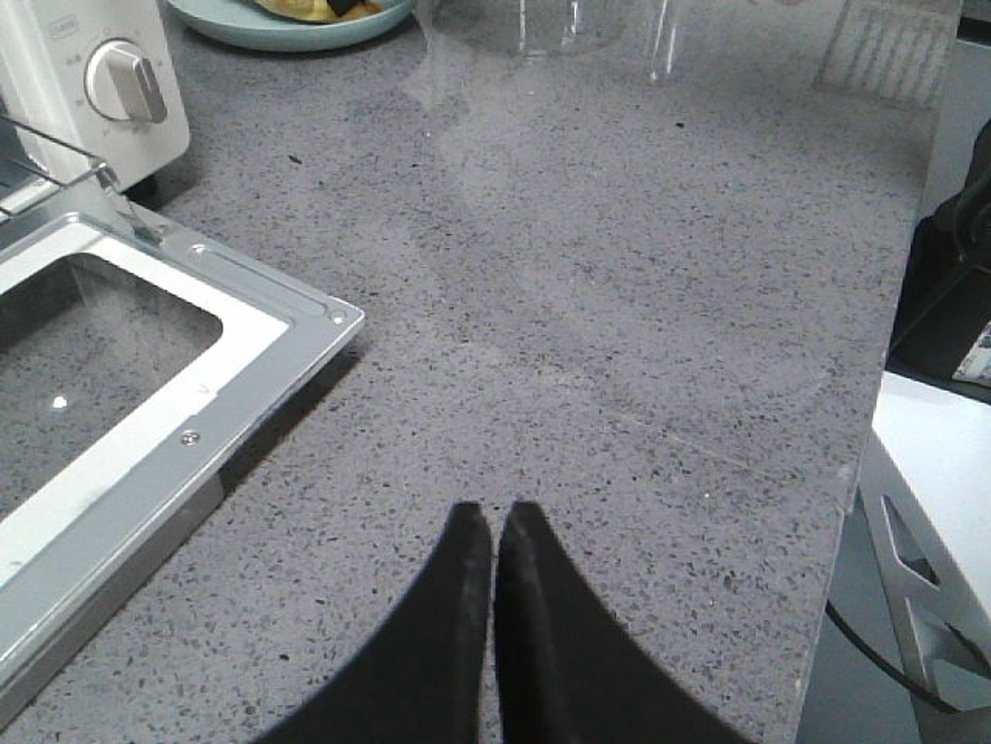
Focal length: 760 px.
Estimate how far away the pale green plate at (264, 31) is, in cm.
53.5
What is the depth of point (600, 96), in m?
0.521
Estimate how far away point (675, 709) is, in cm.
6.5
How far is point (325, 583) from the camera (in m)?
0.266
